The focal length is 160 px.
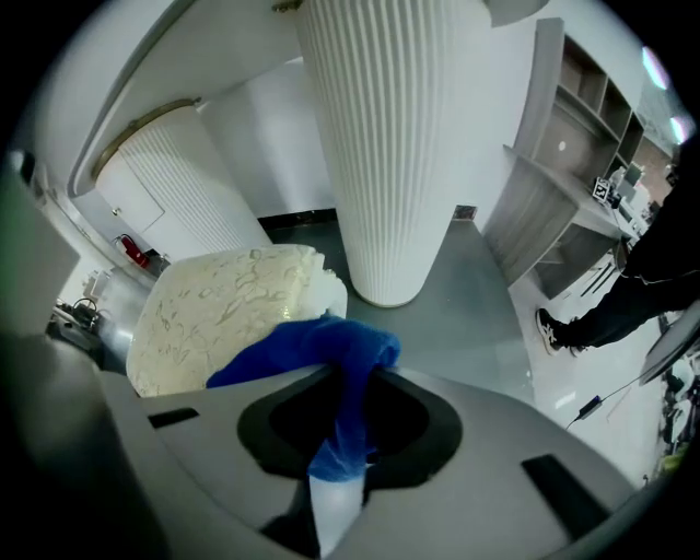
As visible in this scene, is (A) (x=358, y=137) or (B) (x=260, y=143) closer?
(A) (x=358, y=137)

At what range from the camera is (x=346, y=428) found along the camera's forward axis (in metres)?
0.097

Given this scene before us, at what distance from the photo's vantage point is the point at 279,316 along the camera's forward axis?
14.9 centimetres

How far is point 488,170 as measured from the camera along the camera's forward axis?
554 mm

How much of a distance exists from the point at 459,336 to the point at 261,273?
0.604 meters

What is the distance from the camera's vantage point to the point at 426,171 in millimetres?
202

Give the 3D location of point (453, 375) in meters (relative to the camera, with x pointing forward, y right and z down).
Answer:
(0.431, 0.319, 0.298)

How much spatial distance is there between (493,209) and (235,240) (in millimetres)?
1268

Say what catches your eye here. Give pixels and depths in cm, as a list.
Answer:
- cloth (327, 345): 10.4 cm
- ribbed white pedestal (383, 141): 18.1 cm

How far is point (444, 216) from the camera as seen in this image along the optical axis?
11.01 inches

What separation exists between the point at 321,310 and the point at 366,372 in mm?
123

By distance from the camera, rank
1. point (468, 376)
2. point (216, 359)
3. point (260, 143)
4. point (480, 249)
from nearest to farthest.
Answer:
1. point (216, 359)
2. point (468, 376)
3. point (260, 143)
4. point (480, 249)

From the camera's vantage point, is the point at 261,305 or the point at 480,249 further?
the point at 480,249

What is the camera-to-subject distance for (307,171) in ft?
2.156

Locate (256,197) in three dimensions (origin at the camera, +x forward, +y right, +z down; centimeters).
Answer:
(76.1, -51.4, -45.1)

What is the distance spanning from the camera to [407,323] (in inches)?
21.54

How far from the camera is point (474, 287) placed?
0.585m

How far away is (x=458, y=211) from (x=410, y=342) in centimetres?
75.2
